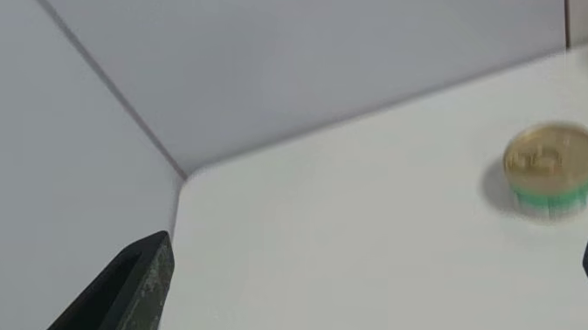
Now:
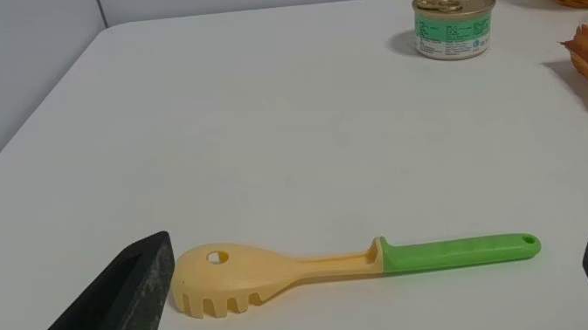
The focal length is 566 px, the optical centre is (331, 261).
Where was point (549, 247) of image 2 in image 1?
out of view
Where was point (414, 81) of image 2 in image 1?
[519, 264]
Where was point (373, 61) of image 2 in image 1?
[467, 227]
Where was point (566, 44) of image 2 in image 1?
out of view
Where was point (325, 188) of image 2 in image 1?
out of view
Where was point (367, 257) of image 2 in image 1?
out of view
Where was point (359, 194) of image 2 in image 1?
out of view
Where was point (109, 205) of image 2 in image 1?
out of view
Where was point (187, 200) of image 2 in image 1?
out of view
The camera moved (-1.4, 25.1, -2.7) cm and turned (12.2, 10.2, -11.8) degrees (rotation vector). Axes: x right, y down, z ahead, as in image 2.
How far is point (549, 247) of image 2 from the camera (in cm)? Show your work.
Same point in image 1: out of view, so can't triangulate
Estimated depth ~ 28.4 cm
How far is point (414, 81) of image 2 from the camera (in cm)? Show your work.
Same point in image 1: (519, 264)
Lens distortion: small
With the camera's turn undone = (519, 264) rotated by (-12.2, -10.2, 11.8) degrees = (400, 411)
Parallax in y = 411 - 81 = 330 px
Pixels from centre = 411 - 261 = 150 px
Depth = (focal length * move down - pixels from centre * move ahead) / parallax = (566 * 25.1 - 150 * (-2.7)) / 330 = (14206.6 - (-405)) / 330 = 14611.6 / 330 = 44.3 cm
